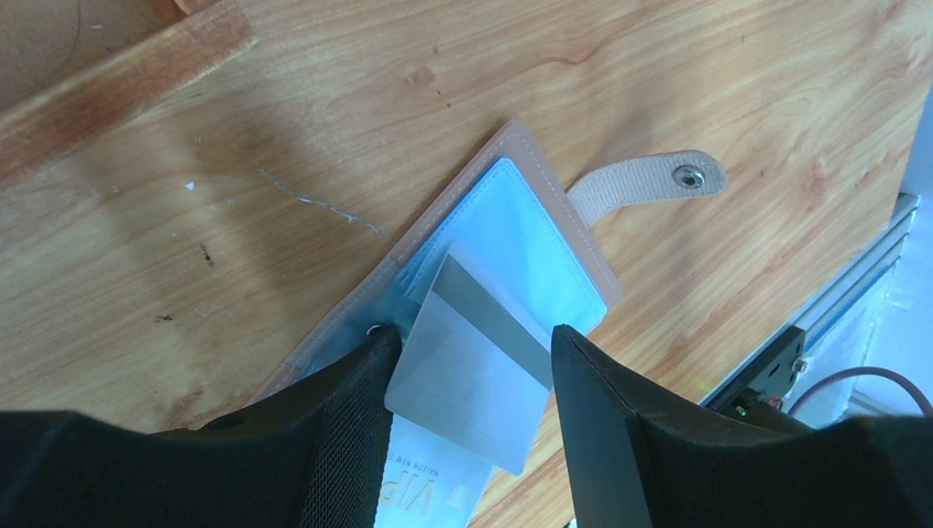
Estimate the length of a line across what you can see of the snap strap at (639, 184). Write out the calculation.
True size: about 5.2 cm
Edges: (572, 202), (720, 164)
Size in the image = sqrt((720 - 572)^2 + (202 - 164)^2) = 153 px
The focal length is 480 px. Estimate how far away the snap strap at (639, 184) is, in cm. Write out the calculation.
Depth = focal length * true size / size in the image = 480 * 5.2 / 153 = 16.3 cm
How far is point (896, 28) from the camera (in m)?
0.284
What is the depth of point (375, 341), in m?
0.125
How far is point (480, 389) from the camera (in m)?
0.162
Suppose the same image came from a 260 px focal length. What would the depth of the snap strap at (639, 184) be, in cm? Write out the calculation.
Depth = focal length * true size / size in the image = 260 * 5.2 / 153 = 8.8 cm
